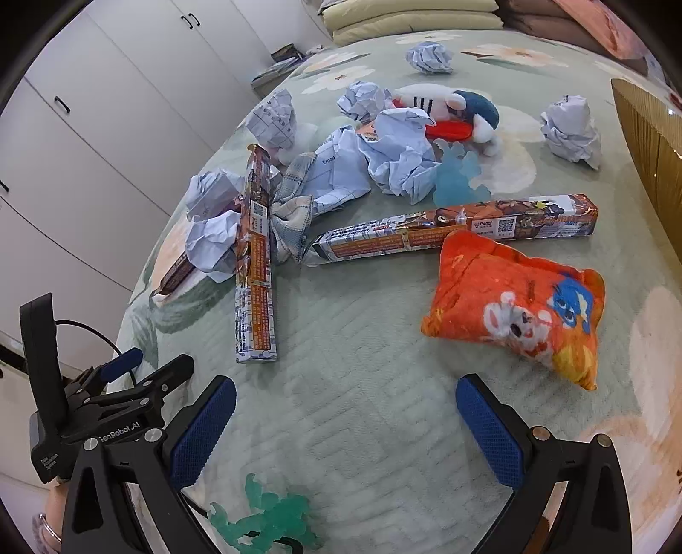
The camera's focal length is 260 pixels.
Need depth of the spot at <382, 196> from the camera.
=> I'd estimate 16.6 cm.
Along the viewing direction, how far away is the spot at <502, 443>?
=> 6.4 cm, roughly.
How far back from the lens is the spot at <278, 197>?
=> Close to 16.8 cm.
